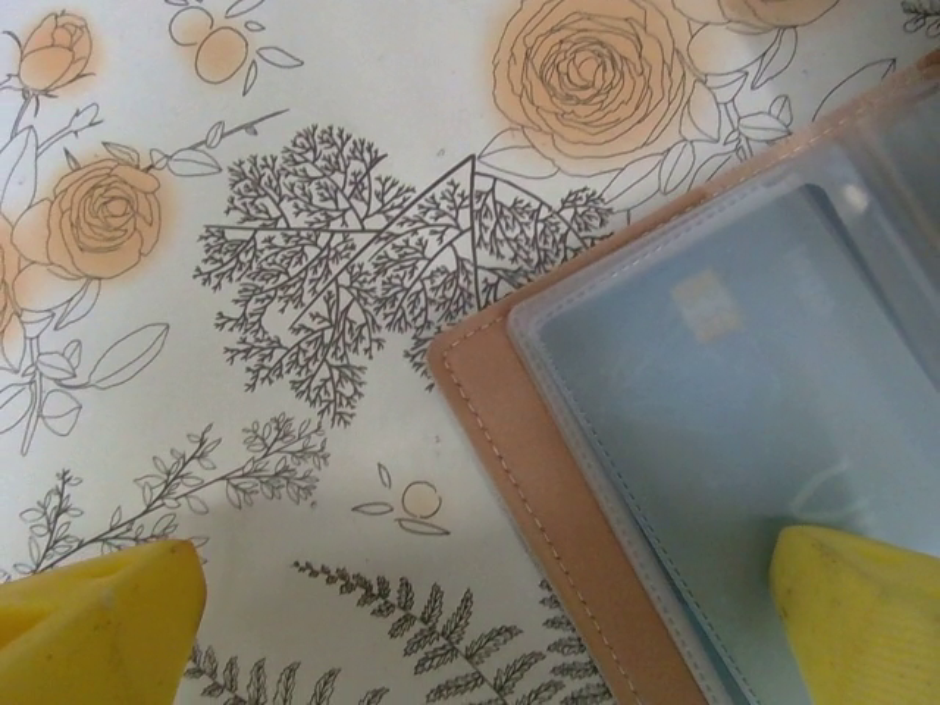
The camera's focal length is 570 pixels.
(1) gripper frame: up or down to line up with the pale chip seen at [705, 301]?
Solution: Up
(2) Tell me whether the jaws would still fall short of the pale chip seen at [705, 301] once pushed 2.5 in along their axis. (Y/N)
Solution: N
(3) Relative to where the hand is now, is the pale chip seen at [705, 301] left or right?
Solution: Right
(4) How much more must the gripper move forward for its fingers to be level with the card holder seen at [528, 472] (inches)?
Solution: 0.6 in
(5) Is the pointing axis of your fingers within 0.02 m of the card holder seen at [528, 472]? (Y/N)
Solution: Y
